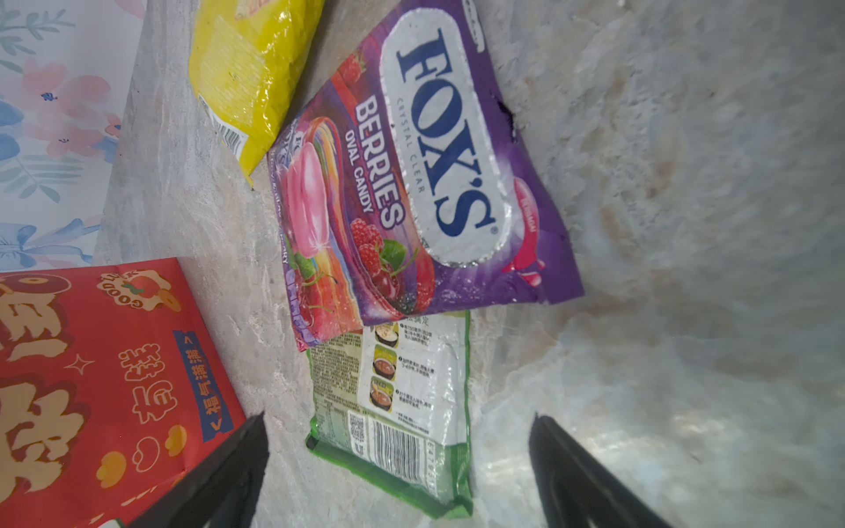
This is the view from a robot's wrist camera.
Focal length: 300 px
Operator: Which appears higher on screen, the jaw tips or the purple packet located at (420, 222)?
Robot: the purple packet located at (420, 222)
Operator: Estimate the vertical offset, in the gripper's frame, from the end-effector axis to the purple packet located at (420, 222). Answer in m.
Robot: 0.049 m up
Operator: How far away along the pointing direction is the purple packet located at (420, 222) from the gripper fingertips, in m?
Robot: ~0.048 m
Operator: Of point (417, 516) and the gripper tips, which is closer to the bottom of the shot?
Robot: point (417, 516)
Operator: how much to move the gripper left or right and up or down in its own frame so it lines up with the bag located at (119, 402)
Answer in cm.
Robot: 20.7 cm left, 9.8 cm down
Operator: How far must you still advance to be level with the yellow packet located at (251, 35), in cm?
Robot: ~12.6 cm
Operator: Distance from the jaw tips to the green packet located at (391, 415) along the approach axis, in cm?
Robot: ~5.1 cm
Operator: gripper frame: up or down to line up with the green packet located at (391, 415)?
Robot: down
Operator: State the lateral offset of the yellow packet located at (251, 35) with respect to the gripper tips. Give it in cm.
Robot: 7.4 cm left
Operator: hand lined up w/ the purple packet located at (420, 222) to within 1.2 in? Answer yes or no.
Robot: no
